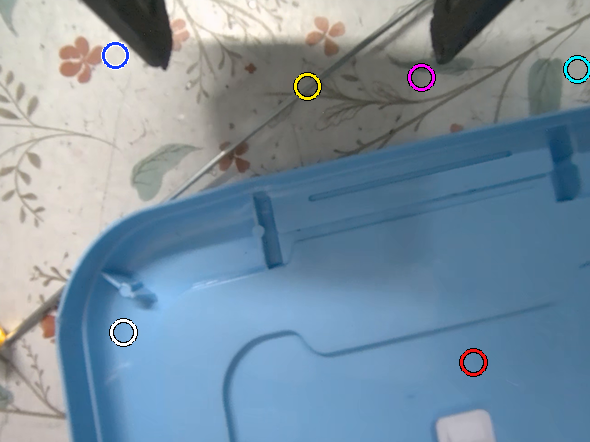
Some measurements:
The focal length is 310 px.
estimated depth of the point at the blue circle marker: 118 millimetres
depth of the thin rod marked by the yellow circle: 115 millimetres
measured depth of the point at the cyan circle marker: 112 millimetres
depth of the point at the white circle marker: 110 millimetres
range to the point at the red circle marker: 104 millimetres
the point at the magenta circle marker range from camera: 114 millimetres
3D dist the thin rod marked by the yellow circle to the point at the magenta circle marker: 43 millimetres
